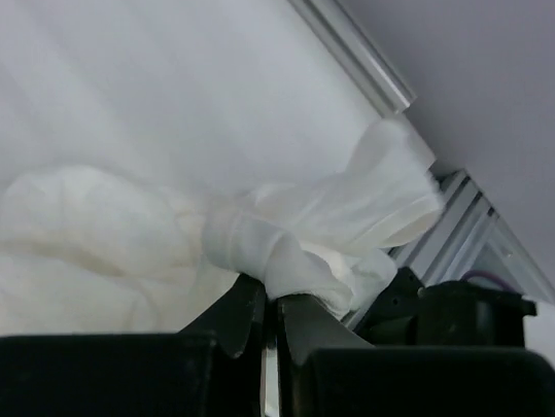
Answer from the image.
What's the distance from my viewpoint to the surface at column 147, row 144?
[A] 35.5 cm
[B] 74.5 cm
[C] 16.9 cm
[A] 35.5 cm
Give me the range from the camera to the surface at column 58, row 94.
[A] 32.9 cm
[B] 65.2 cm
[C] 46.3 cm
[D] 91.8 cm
[A] 32.9 cm
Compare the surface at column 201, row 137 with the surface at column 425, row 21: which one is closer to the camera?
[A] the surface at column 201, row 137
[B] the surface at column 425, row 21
[A] the surface at column 201, row 137
